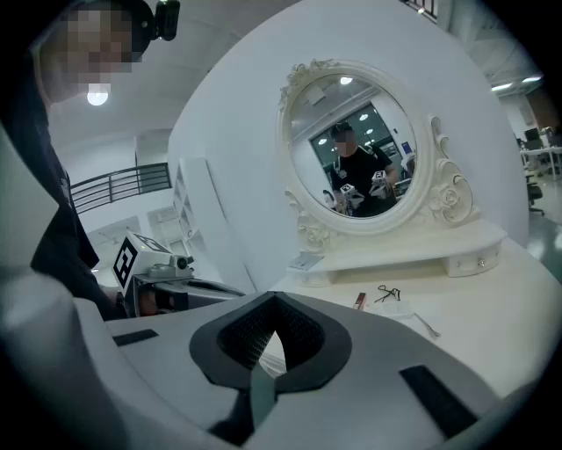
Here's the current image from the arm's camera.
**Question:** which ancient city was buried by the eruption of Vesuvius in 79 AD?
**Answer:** Pompeii

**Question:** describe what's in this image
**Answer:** A fisheye view over a gripper with black ribbed fingers, facing a white vanity with an ornate mirror and a few small items on top, with a person in dark clothes at the left.

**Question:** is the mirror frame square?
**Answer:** No, it's rounded.

**Question:** Camera distance of point (326, 340), in cm? Roughly is fine.
**Answer:** 5 cm from the camera.

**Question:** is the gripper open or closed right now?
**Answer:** It looks partly open, with a gap showing between the two black fingers.

**Question:** What is the distance between point (362, 280) and the spot near (361, 301), measured point to point, in cm? Roughly is fine.
**Answer:** approx 12 cm

